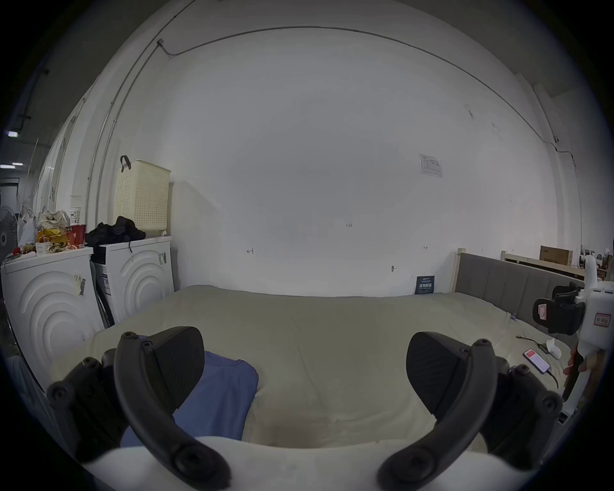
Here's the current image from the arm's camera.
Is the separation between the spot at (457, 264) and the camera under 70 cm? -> no
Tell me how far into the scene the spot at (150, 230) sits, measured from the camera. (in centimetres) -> 91.1 cm
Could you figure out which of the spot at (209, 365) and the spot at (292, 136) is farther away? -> the spot at (292, 136)
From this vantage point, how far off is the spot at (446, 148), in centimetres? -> 106.8 cm
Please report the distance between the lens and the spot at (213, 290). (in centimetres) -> 106.5 cm
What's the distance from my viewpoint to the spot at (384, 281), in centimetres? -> 117.0 cm
